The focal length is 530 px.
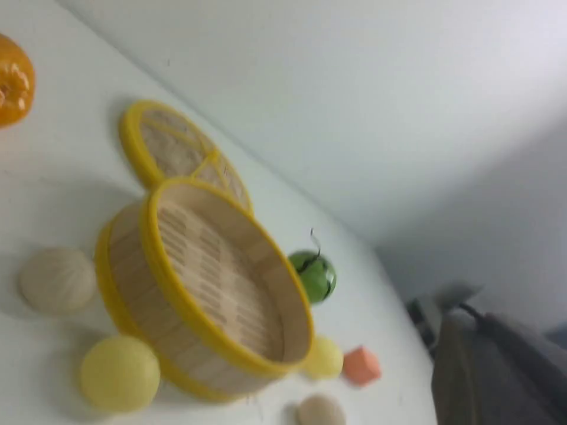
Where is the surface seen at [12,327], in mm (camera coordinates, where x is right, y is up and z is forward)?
(-170, -73, 331)

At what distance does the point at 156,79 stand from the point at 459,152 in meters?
0.604

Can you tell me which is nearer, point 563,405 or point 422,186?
point 563,405

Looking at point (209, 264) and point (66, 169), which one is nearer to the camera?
point (66, 169)

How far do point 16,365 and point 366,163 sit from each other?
0.796 meters

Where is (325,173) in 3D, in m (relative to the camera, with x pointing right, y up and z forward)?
(0.081, 0.074, 1.022)

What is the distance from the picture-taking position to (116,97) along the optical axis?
64.5 centimetres

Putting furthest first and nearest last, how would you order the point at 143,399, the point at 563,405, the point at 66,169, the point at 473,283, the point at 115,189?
the point at 473,283 → the point at 115,189 → the point at 66,169 → the point at 143,399 → the point at 563,405

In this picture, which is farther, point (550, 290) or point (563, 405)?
point (550, 290)

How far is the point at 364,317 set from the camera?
90.6 centimetres

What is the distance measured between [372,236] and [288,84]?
488 mm

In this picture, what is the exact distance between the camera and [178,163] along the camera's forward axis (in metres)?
0.615

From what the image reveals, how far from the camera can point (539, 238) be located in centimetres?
132.5

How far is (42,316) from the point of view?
35.6 centimetres

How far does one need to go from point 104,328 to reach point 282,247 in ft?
1.393

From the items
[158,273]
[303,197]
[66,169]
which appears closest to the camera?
[158,273]

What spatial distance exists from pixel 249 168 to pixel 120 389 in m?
0.586

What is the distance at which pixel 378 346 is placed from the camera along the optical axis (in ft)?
2.846

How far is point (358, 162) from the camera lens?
1016 millimetres

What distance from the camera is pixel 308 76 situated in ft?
2.762

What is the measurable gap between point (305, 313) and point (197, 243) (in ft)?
0.425

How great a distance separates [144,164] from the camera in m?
0.570

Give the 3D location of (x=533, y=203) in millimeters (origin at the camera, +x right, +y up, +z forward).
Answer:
(565, 21, 1232)
